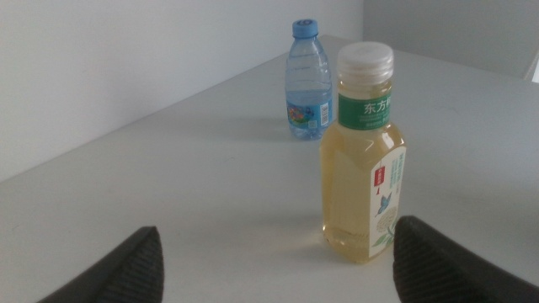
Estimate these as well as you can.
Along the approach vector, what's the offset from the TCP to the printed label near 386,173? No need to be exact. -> Approximately 17 cm.
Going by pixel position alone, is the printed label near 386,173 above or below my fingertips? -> In the shot, the printed label near 386,173 is above the fingertips.
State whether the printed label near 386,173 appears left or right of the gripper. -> Looks like right.
